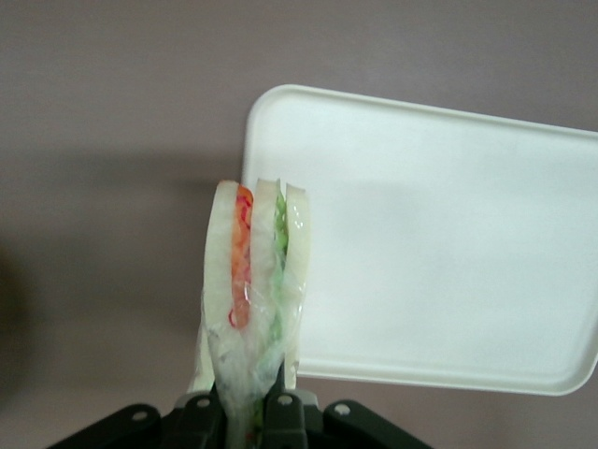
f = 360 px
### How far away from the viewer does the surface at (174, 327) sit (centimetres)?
35.3

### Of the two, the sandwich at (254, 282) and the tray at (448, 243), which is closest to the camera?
sandwich

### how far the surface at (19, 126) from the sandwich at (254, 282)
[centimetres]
27.5

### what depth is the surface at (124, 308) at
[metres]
0.345

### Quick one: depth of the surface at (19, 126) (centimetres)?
29.5

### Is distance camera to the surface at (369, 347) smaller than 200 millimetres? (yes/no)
No

